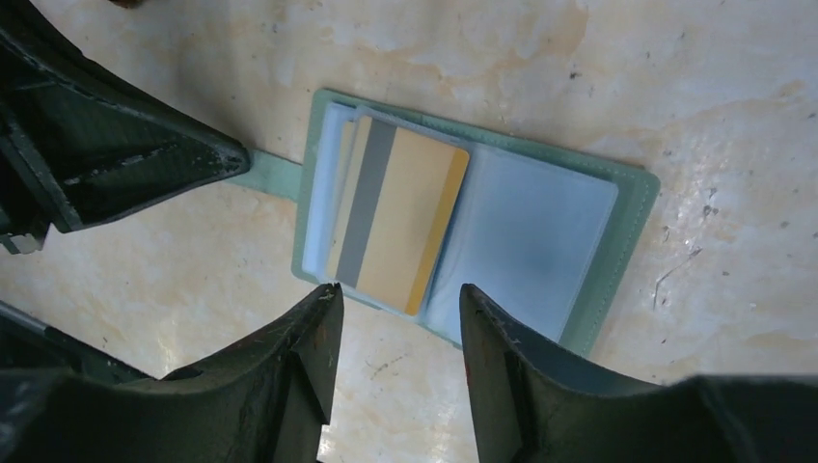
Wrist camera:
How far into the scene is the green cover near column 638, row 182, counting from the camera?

About 6.5 inches from the camera.

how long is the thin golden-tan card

3.5 inches end to end.

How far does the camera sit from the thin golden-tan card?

That's 7.7 inches.

